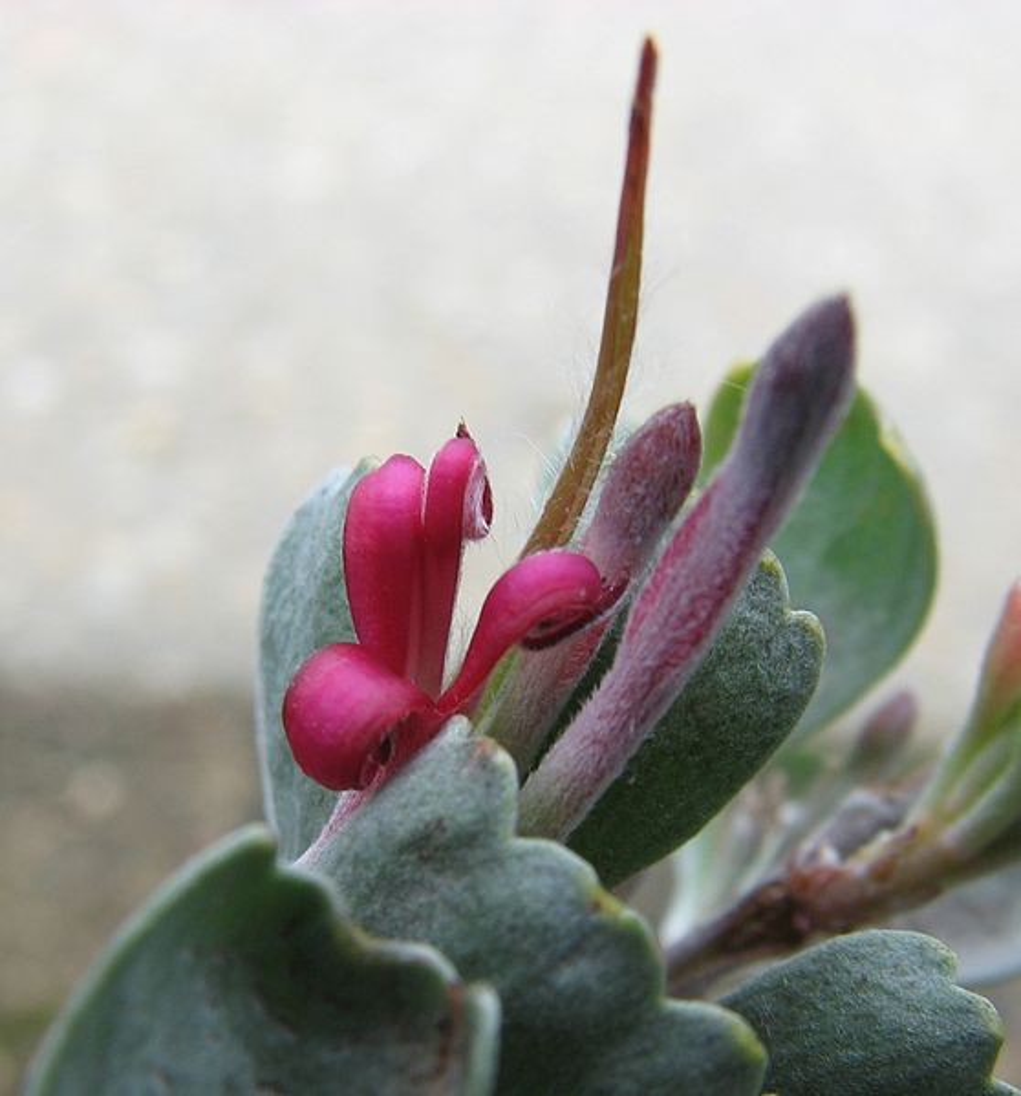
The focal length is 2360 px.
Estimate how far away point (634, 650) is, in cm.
8.4
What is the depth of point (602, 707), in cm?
8.5
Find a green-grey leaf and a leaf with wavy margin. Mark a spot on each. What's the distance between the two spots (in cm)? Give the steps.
Green-grey leaf: at (293, 641), depth ≈ 10.3 cm
Leaf with wavy margin: at (849, 546), depth ≈ 12.8 cm
Offset across the image ≈ 2.8 cm
Depth offset = 12.8 - 10.3 = 2.5 cm
Straight-line distance = √(offset across the image² + depth offset²) = √(2.8² + 2.5²) = 3.8 cm
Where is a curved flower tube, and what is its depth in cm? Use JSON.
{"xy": [418, 617], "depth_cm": 9.0}
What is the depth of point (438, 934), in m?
0.082
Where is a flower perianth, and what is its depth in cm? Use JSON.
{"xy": [701, 564], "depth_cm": 8.2}
